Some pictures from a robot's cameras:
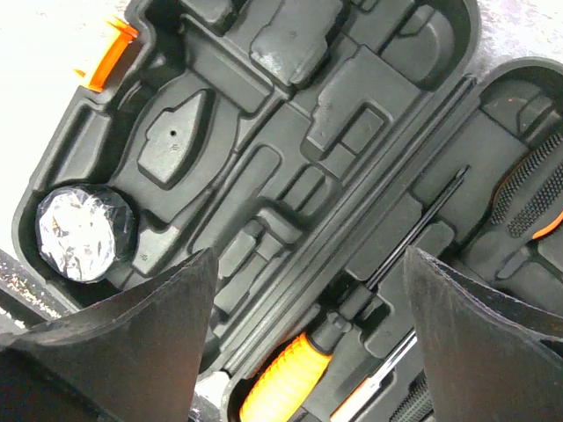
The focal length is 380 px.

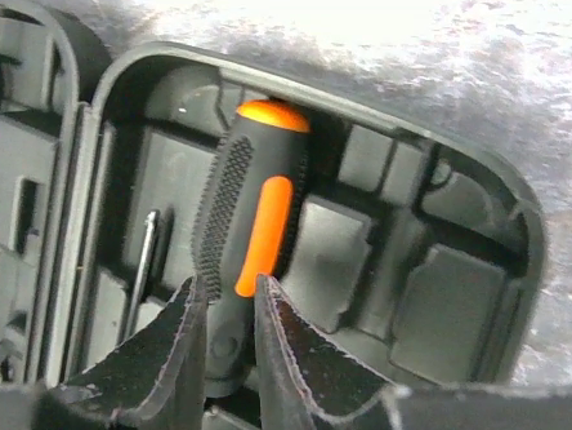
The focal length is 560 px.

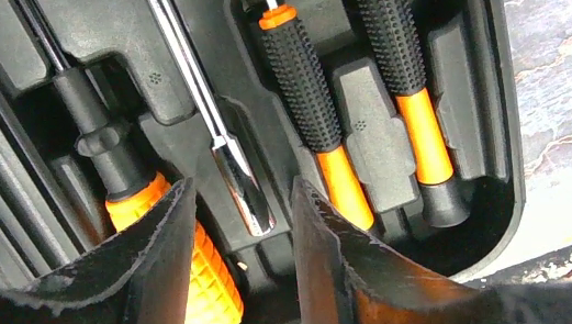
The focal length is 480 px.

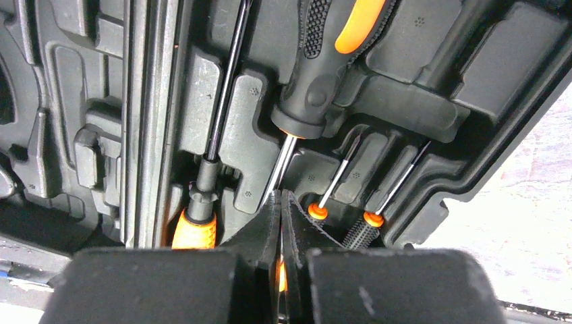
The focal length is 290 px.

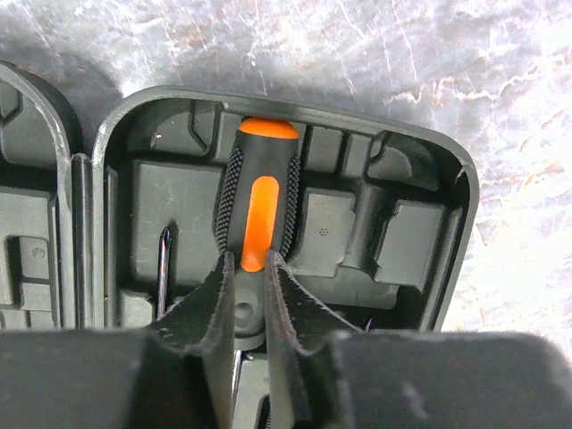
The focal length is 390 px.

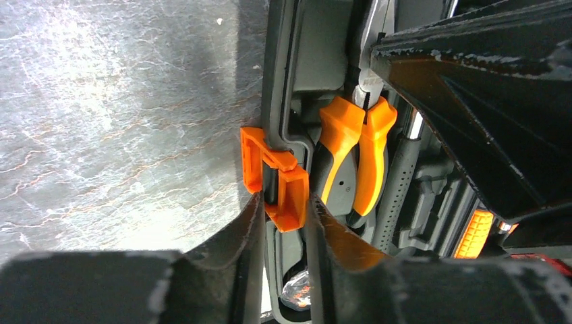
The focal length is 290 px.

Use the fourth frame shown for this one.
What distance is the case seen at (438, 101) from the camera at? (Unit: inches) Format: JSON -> {"result_in": 5.2}
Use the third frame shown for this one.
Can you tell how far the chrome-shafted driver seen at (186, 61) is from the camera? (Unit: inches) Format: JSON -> {"result_in": 5.3}
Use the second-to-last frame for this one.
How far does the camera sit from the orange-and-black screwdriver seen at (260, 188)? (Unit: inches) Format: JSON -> {"result_in": 5.5}
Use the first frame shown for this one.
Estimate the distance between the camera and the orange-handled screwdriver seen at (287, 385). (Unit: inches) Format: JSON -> {"result_in": 8.0}
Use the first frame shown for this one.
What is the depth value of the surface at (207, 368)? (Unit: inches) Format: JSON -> {"result_in": 8.2}
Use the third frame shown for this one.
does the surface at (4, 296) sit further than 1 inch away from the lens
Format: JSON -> {"result": true}
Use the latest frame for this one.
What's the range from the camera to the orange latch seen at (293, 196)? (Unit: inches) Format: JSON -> {"result_in": 5.3}
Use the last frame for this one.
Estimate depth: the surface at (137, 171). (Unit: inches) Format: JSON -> {"result_in": 5.8}
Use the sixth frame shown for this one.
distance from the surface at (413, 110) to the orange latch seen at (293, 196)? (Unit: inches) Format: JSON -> {"result_in": 3.5}
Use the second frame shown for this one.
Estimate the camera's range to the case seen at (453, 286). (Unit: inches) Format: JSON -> {"result_in": 5.9}
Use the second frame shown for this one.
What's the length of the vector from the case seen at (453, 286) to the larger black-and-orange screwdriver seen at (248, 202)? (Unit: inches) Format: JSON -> {"result_in": 2.4}
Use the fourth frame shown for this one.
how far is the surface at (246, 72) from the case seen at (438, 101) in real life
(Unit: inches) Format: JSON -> {"result_in": 3.5}
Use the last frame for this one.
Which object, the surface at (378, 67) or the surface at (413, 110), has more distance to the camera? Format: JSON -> {"result": "surface at (413, 110)"}
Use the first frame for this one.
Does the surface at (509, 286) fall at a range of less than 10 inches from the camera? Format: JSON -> {"result": true}
